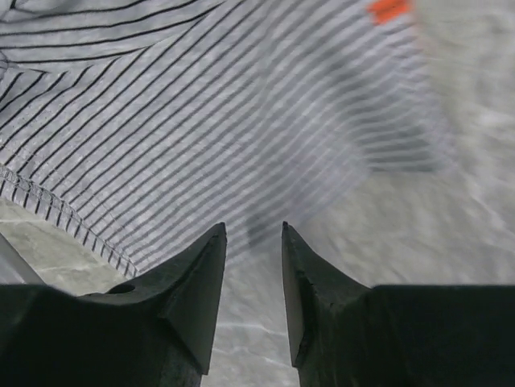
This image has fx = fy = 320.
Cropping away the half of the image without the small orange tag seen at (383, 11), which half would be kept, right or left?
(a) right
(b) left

(a) right

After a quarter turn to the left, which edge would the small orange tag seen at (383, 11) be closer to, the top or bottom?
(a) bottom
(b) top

(b) top

